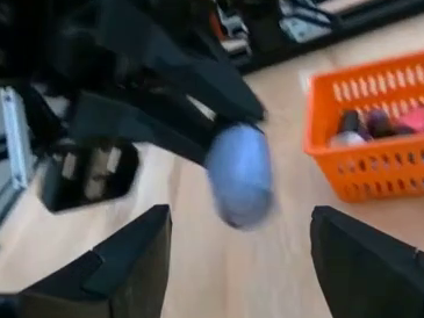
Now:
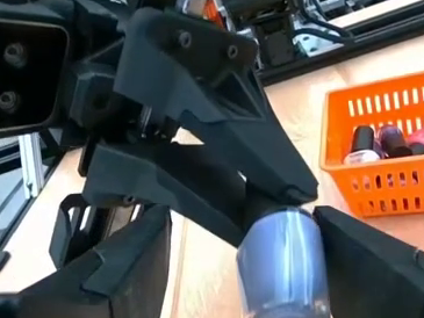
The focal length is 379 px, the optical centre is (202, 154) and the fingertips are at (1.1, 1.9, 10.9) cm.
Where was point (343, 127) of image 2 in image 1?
[329, 111]
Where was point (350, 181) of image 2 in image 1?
[335, 165]
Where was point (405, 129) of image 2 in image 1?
[392, 112]
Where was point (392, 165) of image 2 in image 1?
[376, 148]
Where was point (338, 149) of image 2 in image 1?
[324, 133]
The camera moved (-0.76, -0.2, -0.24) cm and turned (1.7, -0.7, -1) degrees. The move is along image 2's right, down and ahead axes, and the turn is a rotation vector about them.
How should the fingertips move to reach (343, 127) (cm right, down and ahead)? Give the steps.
Same point in image 1: (329, 111)
Lens distortion: small
Without the rotation = (329, 111) rotated by (-1.7, 0.7, 1) degrees = (334, 124)
Disparity in x = 334 - 343 = -9 px, too small to triangulate
Estimated depth ~ 31.7 cm
Right of the camera = (x - centre x) * depth / focal length = (343 - 202) * 31.7 / 379 = 11.8 cm
Down from the camera = (y - centre y) * depth / focal length = (127 - 154) * 31.7 / 379 = -2.3 cm
Offset = (right, down, depth) - fingertips = (11.8, -2.3, 31.7) - (1.1, 1.9, 10.9) = (10.7, -4.2, 20.8) cm
Between the fingers? no
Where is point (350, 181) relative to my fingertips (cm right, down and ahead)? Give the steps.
Same point in image 1: (335, 165)
Lens distortion: small
Without the rotation = (335, 165) rotated by (-1.7, 0.7, 1) degrees = (340, 179)
Disparity in x = 340 - 350 = -10 px
Pixels from centre = 340 - 202 = 138 px
Depth = (focal length * move right - pixels from centre * move ahead) / disparity = (379 * (-0.76) - 138 * (-0.24)) / (-10) = (-288.04 - (-33.12)) / (-10) = -254.92 / (-10) = 25.5 cm
Right of the camera = (x - centre x) * depth / focal length = (350 - 202) * 25.5 / 379 = 10.0 cm
Down from the camera = (y - centre y) * depth / focal length = (181 - 154) * 25.5 / 379 = 1.8 cm
Offset = (right, down, depth) - fingertips = (10.0, 1.8, 25.5) - (1.1, 1.9, 10.9) = (8.9, -0.1, 14.6) cm
Between the fingers? no
